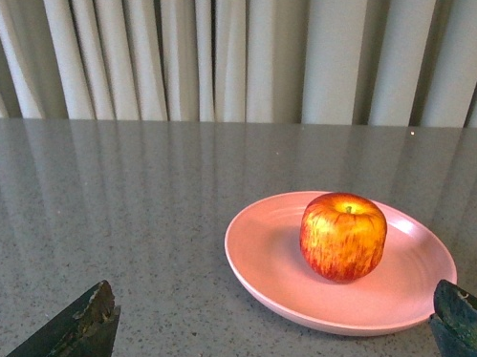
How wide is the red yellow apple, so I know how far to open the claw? ~66mm
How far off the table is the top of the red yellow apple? ~68mm
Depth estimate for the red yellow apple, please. ~290mm
